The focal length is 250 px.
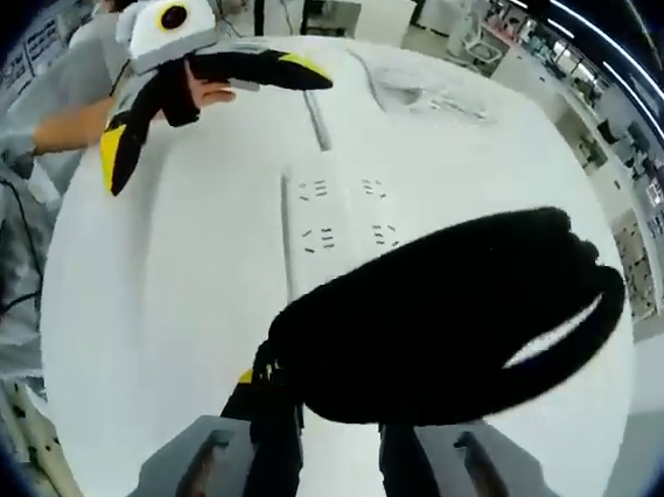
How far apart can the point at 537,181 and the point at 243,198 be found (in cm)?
46.2

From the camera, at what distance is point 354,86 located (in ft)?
1.04

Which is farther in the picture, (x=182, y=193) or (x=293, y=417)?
(x=182, y=193)

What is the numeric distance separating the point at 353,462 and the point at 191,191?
290 mm

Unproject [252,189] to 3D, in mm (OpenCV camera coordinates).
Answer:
(-77, -57, 225)

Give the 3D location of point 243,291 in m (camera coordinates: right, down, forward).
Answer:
(-0.072, 0.034, 0.188)

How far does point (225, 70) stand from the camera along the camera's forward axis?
0.16 m

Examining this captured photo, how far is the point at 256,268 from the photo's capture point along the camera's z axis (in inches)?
7.73

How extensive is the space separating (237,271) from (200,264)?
3.6 cm

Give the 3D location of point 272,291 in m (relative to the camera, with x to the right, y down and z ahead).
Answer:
(-0.048, 0.034, 0.191)

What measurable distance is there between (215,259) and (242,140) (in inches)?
5.61

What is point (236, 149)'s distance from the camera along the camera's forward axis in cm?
24.3

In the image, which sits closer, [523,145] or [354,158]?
[354,158]

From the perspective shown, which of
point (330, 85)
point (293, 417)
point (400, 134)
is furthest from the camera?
point (400, 134)

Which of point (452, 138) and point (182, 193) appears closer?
point (182, 193)

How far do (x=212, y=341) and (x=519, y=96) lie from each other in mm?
954

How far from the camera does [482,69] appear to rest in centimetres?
182.3

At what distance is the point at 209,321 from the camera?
17.5 cm

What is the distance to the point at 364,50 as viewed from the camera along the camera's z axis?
38.5 cm

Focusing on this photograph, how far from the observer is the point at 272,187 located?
22.8cm

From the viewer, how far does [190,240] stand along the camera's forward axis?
0.20 metres

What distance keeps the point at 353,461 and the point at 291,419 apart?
0.15 meters

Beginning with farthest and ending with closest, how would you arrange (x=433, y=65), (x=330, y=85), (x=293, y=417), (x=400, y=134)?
(x=433, y=65) > (x=400, y=134) > (x=330, y=85) > (x=293, y=417)
